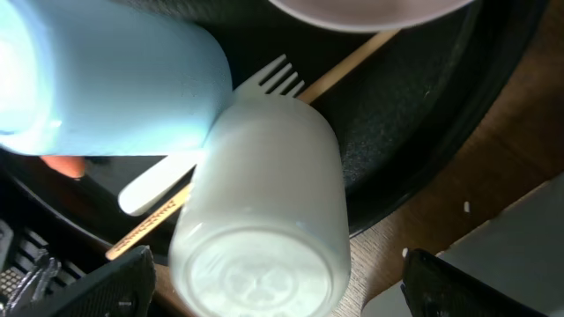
Compared with the fingertips, the white cup located at x=265, y=202 sits off to the side by 0.4 centimetres left.
From the fingertips, the distance to the wooden chopstick located at x=352, y=61 comes to 10.3 centimetres.
The off-center distance of the fork located at x=176, y=176 from the gripper centerline is 6.8 centimetres left.
Along where the gripper points, the separation between its tips and the fork located at x=176, y=176 is 9.5 centimetres.
In the eye-in-hand camera, the up/down gap between the gripper's aim and the white cup located at x=265, y=202 is 2.4 centimetres up.
